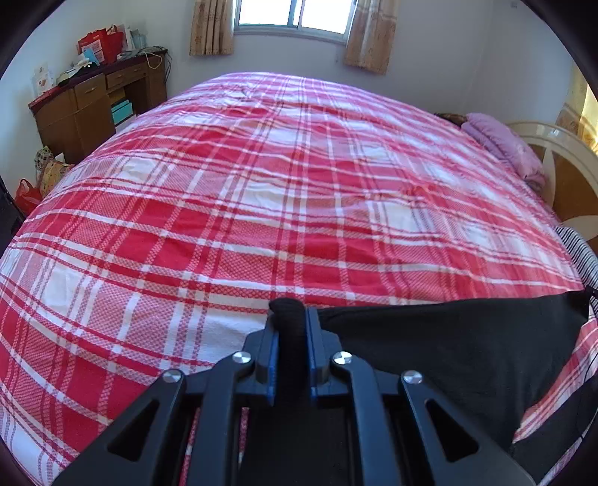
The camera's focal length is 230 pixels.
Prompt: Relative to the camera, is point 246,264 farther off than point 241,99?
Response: no

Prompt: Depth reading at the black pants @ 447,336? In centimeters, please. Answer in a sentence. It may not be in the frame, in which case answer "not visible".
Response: The camera is 14.6 cm from the black pants @ 447,336.

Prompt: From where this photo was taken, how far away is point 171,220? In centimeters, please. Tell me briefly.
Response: 18.7 cm, roughly.

